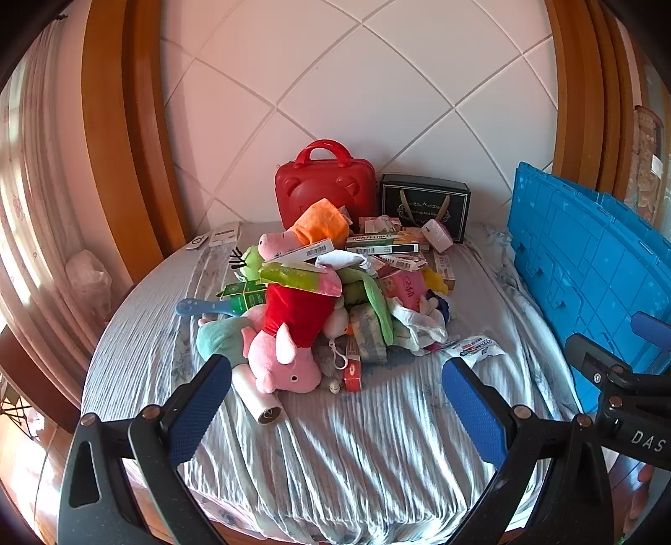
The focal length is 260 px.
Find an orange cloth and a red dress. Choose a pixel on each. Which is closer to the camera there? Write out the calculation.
Orange cloth: at (321, 224), depth ≈ 57.8 cm
Red dress: at (299, 311), depth ≈ 40.5 cm
Compare the depths: 40.5 < 57.8
Closer to the camera: red dress
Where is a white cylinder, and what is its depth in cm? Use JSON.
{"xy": [260, 398], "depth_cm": 37.2}
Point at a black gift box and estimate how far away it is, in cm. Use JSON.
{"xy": [424, 201], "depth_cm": 78.8}
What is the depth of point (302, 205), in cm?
81.1
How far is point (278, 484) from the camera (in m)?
0.288
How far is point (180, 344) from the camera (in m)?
0.524
